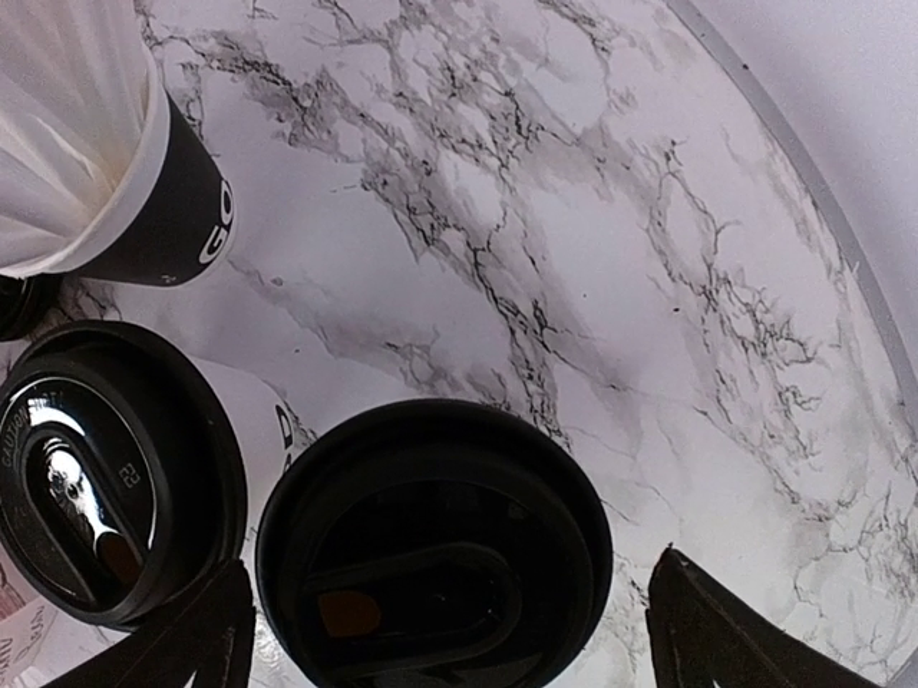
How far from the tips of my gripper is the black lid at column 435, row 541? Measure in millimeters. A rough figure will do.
Approximately 11mm.

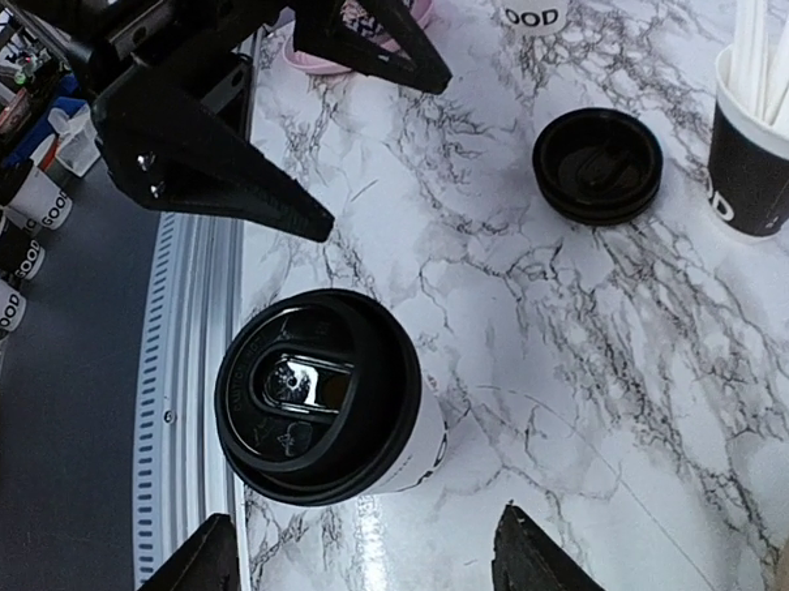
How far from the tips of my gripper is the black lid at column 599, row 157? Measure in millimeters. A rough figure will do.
Approximately 290mm.

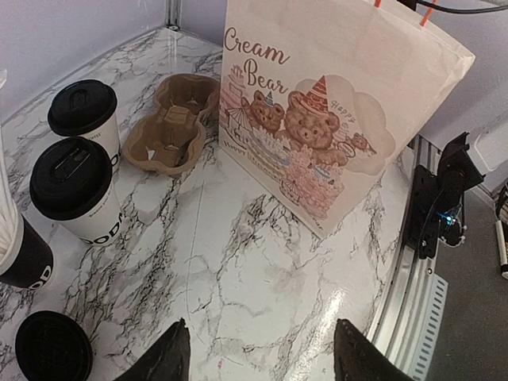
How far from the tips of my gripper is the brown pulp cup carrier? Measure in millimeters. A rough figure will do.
Approximately 347mm.

